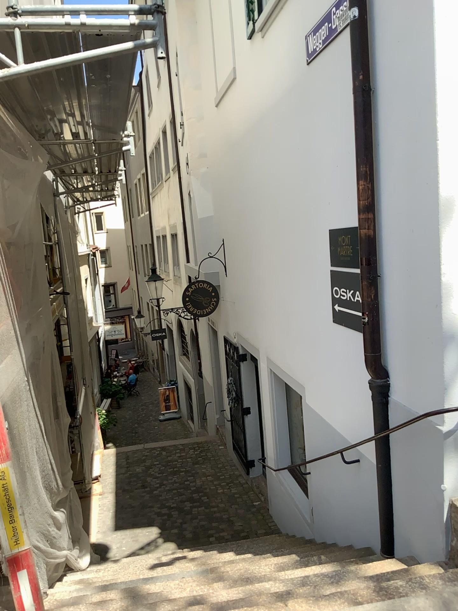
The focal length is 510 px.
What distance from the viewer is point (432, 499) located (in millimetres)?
2658

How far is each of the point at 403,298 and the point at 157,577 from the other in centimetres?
254

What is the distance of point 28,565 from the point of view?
273 centimetres

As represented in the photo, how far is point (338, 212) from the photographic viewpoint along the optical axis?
3537 mm

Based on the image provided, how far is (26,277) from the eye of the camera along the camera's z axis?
3.89m

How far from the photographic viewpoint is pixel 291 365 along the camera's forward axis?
16.1 ft

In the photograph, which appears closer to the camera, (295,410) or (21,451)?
(21,451)

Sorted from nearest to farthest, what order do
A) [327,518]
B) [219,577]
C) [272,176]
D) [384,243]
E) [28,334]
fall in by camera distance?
[384,243] < [219,577] < [28,334] < [327,518] < [272,176]

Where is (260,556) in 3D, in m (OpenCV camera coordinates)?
(0.23, 1.93, 3.89)

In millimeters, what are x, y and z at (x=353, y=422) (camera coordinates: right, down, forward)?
(901, 868, 3721)

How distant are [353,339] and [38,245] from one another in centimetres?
275

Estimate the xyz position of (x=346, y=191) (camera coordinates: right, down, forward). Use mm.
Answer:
(779, -757, 3418)

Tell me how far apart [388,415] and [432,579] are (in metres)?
1.00

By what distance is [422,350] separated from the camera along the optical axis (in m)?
2.67

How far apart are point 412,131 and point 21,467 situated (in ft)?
8.86

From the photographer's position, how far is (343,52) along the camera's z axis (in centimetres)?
338

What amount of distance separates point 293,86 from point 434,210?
2.24 meters

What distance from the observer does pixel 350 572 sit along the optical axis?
271 cm

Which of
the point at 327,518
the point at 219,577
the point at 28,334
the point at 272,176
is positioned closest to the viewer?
the point at 219,577

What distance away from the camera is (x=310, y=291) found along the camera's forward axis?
424 centimetres

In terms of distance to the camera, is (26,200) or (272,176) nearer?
(26,200)

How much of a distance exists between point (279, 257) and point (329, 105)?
1675mm

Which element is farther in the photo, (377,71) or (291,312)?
(291,312)
